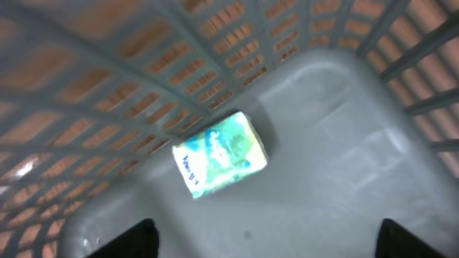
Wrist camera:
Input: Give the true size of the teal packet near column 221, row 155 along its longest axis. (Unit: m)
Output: Roughly 0.076 m.
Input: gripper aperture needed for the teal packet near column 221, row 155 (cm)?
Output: Roughly 5.2 cm.
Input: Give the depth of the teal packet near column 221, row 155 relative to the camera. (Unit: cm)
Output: Roughly 22.4 cm.
